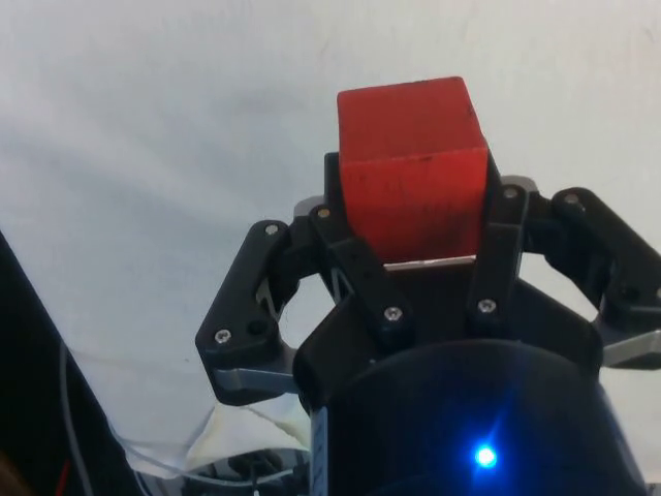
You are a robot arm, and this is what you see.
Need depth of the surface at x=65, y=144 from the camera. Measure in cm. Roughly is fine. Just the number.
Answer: 51
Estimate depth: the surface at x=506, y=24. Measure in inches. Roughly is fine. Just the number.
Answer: 17
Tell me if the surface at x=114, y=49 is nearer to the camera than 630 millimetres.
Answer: Yes
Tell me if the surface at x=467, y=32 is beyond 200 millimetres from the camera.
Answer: Yes
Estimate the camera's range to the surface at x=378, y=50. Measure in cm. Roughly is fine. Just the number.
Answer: 46
